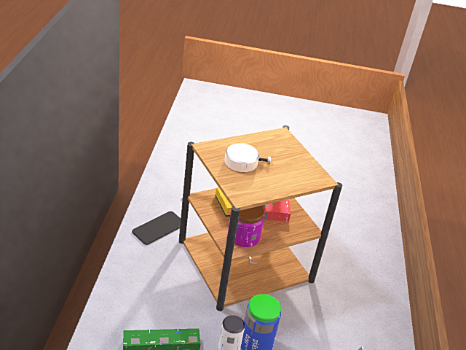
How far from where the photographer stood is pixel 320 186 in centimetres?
152.9

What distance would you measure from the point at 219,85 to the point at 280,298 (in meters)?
1.157

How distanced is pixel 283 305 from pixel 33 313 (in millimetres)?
928

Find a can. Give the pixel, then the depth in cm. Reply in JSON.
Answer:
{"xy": [242, 157], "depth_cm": 152.5}

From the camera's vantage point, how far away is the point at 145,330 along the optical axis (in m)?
1.508

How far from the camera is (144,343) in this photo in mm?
1480

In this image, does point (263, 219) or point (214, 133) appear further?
point (214, 133)

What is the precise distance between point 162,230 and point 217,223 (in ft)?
0.889

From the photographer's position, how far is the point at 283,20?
493.6cm

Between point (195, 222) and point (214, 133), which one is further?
point (214, 133)

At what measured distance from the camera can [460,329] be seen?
2594 mm

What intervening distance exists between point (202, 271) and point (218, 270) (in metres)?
0.046

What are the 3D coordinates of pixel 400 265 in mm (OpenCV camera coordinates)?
(508, 272, 1855)

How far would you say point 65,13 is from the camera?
1.874m

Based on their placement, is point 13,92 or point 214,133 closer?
point 13,92

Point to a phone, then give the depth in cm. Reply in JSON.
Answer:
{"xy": [157, 227], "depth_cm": 184.4}

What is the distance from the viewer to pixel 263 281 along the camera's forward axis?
5.651ft

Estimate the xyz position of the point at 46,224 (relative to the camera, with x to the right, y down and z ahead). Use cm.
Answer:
(-62.6, 16.7, 205.6)

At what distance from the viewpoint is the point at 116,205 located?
2945mm
